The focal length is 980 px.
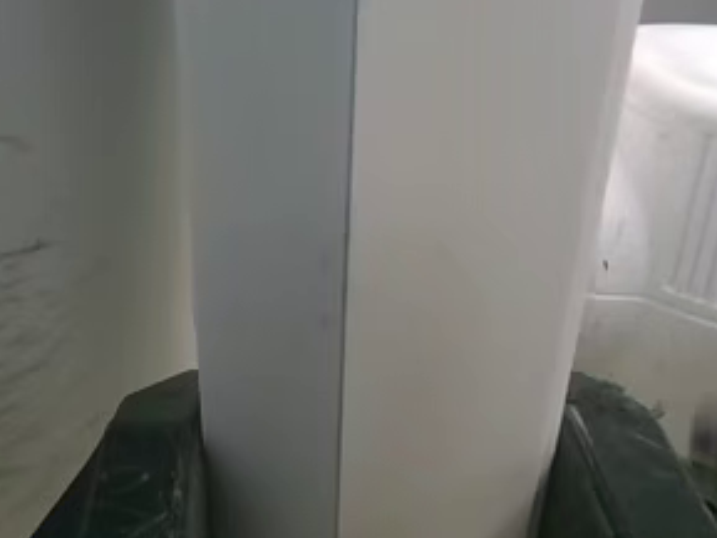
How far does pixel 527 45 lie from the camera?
0.06 metres

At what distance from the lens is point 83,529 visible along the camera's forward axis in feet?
0.22

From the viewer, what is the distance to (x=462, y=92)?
62 millimetres

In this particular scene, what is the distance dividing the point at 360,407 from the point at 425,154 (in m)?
0.02

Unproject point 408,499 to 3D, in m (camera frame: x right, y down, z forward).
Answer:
(0.004, 0.017, 0.073)

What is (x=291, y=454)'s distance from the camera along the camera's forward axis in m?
0.07

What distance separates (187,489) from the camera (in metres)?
0.07

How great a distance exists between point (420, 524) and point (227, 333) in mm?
21

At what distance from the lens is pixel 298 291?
66 mm

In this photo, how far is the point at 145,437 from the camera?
2.96 inches

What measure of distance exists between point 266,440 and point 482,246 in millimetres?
21

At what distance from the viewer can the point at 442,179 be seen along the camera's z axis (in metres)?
0.06

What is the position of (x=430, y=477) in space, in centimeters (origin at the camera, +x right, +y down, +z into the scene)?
(0.5, 1.5, 7.2)

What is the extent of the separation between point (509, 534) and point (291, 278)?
0.03m

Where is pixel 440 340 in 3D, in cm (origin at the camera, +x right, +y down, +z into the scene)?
(0.6, 0.5, 6.8)

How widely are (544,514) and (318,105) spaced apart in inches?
1.52

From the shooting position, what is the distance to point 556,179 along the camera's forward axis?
0.215ft
